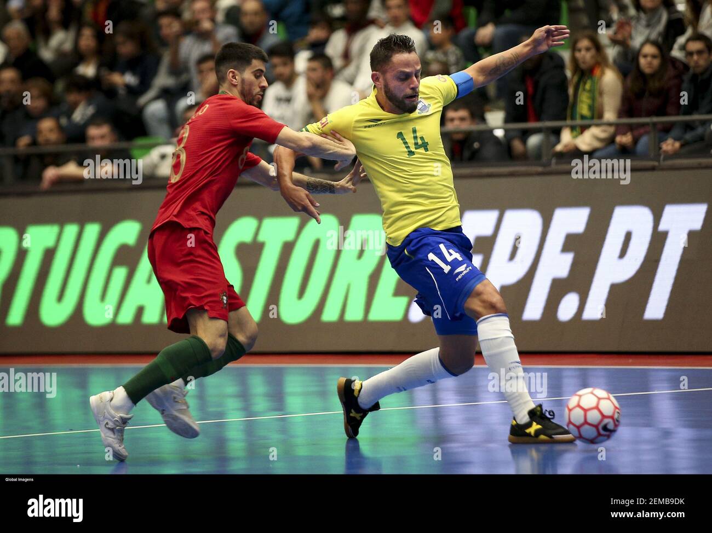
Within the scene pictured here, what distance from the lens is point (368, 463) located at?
6539 mm

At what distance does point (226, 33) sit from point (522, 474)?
472 inches

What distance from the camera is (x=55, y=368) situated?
13234 millimetres

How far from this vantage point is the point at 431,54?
580 inches

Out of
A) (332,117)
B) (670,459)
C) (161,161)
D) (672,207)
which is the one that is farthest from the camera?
(161,161)

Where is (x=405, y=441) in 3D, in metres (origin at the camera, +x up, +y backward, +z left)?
(-1.21, -7.41, -0.34)

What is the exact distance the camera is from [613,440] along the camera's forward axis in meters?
7.06

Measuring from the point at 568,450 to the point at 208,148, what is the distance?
3026 millimetres

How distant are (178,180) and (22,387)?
557cm

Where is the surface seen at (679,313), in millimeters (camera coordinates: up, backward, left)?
(-532, -12070, -3638)

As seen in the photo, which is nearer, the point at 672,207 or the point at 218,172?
the point at 218,172

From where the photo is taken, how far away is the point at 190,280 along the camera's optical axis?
685 centimetres

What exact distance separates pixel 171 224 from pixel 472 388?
422 cm

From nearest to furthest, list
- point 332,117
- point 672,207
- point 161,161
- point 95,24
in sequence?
point 332,117
point 672,207
point 161,161
point 95,24

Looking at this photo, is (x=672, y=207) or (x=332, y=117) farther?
(x=672, y=207)

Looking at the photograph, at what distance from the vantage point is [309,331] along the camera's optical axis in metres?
13.6

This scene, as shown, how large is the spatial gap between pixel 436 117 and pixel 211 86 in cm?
849

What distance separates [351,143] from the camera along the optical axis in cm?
743

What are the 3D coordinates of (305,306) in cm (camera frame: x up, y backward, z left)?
(-50, -1359, 64)

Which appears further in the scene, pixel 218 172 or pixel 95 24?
pixel 95 24

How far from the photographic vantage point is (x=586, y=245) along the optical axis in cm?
1247

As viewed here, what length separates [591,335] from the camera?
12398 millimetres

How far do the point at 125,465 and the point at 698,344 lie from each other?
7.45 metres
